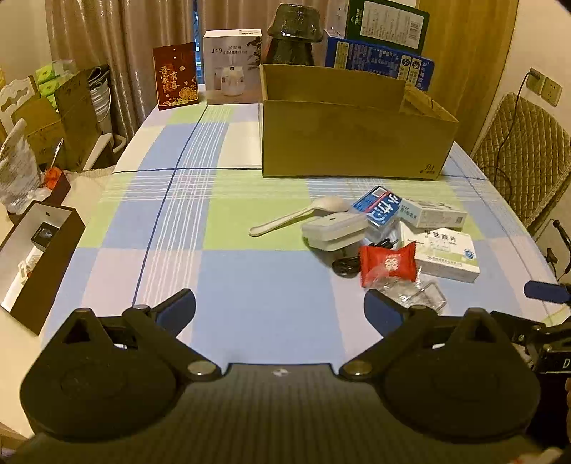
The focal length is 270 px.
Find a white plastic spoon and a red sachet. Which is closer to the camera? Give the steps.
White plastic spoon: at (326, 203), depth ≈ 35.2 cm
Red sachet: at (399, 263), depth ≈ 26.8 cm
Compare the depths: 26.8 < 35.2
Closer: red sachet
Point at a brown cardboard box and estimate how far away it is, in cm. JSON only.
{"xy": [328, 121], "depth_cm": 34.2}
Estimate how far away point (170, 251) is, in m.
0.30
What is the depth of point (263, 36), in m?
1.20
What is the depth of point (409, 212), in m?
0.31
